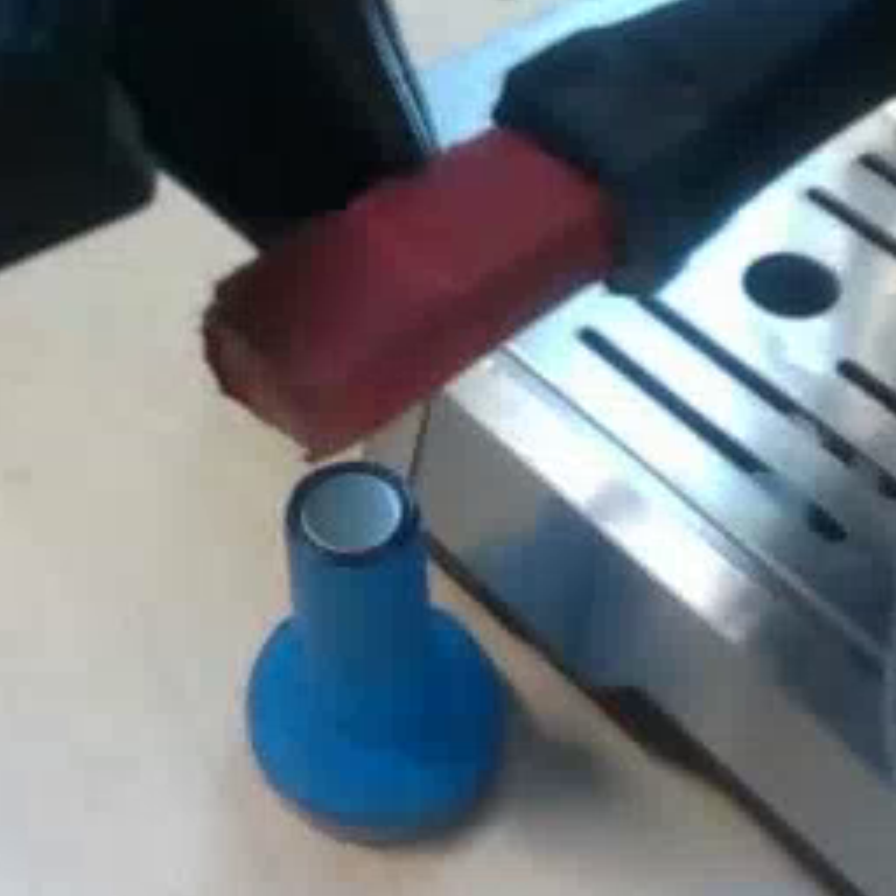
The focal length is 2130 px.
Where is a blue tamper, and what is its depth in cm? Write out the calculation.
Position in the image: (376, 677)
Edge pixels: (269, 630), (498, 682)
Size in the image = √((498 − 269)² + (682 − 630)²) = 235 px
Real size ≈ 4.6 cm
Depth = focal length × real size ÷ size in the image = 2130 × 4.6 ÷ 235 = 41.7 cm
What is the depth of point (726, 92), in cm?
26.5
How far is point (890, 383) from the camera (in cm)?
41.0
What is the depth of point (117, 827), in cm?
42.2
